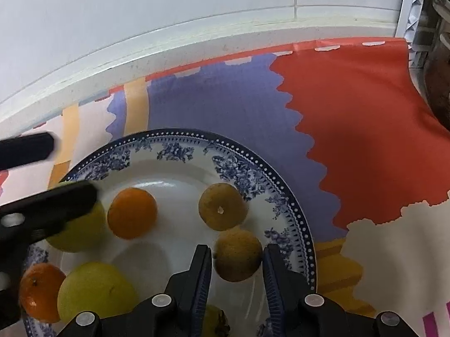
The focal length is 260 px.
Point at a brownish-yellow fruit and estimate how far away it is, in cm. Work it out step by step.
Position in the image: (237, 254)
Opposite edges: (228, 281), (245, 230)
Size in the image = sqrt((245 - 228)**2 + (281 - 230)**2) = 54 px
Physical size ~ 2.6 cm
Distance = focal length * physical size / size in the image = 260 * 2.6 / 54 = 12.5 cm
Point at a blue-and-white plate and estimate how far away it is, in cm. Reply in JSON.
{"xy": [266, 184], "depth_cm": 16.3}
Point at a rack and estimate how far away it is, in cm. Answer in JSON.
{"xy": [412, 1], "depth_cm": 16.4}
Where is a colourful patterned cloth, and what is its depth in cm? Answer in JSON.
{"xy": [366, 130], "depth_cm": 19.0}
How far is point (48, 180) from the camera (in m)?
0.209
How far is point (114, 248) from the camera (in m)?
0.161
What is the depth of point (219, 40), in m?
0.224
